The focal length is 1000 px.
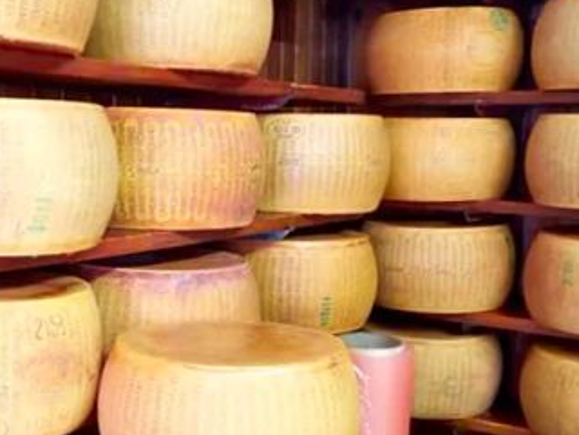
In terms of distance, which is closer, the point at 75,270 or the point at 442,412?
the point at 75,270

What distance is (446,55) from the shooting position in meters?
2.60

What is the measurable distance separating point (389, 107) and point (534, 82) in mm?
395

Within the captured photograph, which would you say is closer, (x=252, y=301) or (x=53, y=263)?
(x=53, y=263)

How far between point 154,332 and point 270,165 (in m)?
0.71

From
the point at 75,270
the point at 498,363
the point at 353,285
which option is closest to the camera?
the point at 75,270

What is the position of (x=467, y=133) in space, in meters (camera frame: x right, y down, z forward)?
(0.44, -0.21, 2.62)

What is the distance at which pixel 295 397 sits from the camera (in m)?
1.42

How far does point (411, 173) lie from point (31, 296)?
1365 mm

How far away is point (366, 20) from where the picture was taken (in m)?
3.03

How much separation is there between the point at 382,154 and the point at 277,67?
478 mm

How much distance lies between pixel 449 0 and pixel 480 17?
26 cm

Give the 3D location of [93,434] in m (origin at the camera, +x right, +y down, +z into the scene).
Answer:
(-0.41, 0.45, 2.06)

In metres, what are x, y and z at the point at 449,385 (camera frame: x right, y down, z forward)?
(0.41, 0.44, 2.66)

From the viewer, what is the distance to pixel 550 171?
253 centimetres

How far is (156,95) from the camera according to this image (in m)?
2.31

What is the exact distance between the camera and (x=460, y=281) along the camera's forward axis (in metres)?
2.63

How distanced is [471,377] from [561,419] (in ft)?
0.84

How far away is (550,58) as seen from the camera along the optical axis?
255 centimetres

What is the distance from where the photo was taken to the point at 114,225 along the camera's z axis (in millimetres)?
1809

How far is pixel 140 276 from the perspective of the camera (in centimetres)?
176

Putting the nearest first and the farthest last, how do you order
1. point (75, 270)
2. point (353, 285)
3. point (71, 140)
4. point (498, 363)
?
point (71, 140) → point (75, 270) → point (353, 285) → point (498, 363)

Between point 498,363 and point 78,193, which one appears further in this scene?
point 498,363
